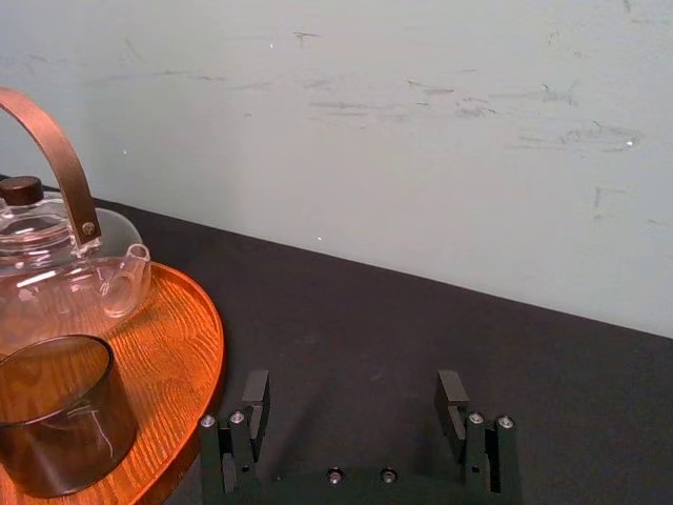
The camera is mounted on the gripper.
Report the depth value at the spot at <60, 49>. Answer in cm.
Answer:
Roughly 51.8 cm.
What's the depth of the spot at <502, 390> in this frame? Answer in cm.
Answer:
Roughly 29.3 cm.
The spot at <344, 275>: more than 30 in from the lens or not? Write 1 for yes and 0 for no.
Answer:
0
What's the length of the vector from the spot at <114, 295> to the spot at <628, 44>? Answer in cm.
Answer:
Roughly 41.1 cm.
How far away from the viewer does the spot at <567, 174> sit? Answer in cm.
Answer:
Roughly 33.6 cm.
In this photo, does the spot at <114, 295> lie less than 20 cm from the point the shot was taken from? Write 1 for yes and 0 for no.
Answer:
0
